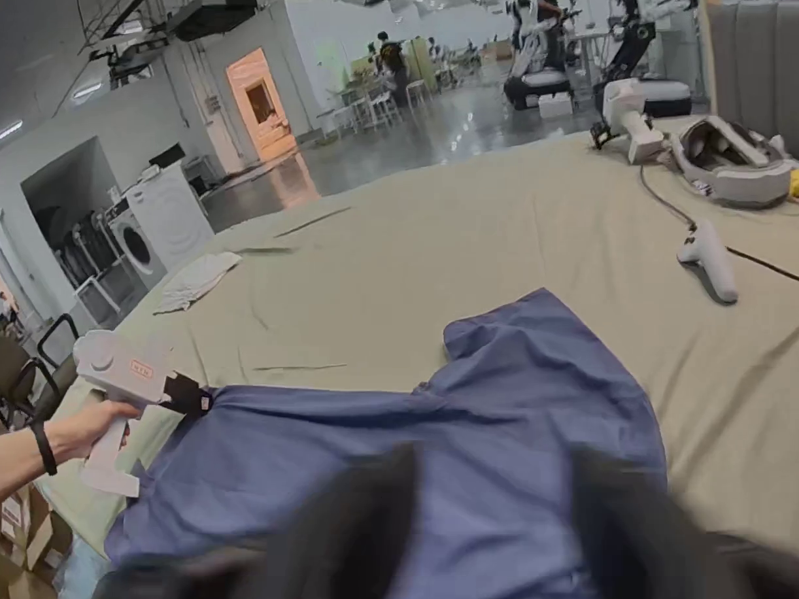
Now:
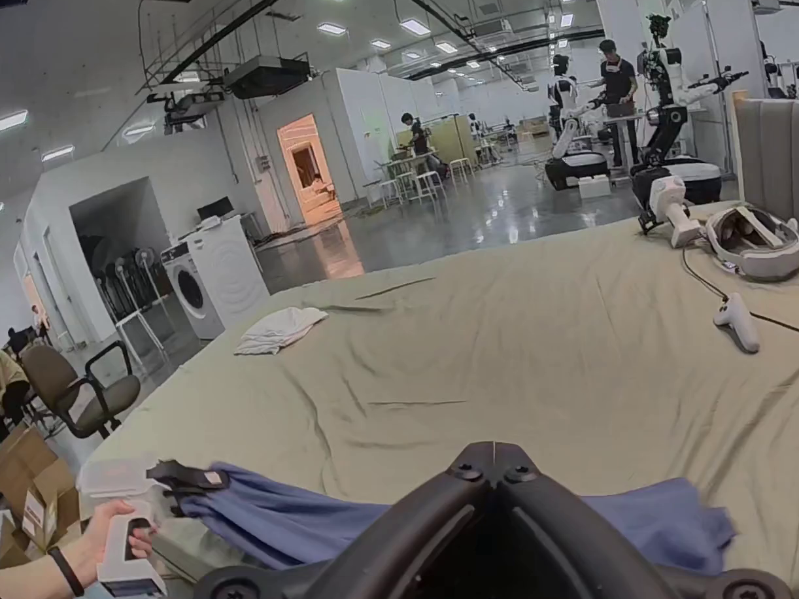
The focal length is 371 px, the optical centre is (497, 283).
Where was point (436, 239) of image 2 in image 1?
[394, 164]
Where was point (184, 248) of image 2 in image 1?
[124, 204]
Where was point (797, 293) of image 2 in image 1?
[785, 225]
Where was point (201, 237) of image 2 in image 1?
[141, 189]
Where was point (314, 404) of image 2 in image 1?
[205, 369]
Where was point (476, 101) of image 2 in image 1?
[438, 25]
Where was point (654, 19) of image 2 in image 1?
out of view
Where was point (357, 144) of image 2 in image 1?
[309, 74]
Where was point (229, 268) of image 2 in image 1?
[172, 218]
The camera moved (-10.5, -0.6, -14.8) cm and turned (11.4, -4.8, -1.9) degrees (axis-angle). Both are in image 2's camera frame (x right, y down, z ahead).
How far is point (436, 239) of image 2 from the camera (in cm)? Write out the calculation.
In image 1: (394, 164)
Lens distortion: small
With the camera's turn undone = (394, 164) rotated by (-11.4, 4.8, 1.9) degrees = (433, 240)
Shift in x = 433 − 436 = -3 px, too small to triangulate
Depth ≈ 360.7 cm
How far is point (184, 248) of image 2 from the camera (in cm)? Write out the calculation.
In image 1: (124, 204)
Lens distortion: too large to triangulate
Depth ≈ 209.5 cm
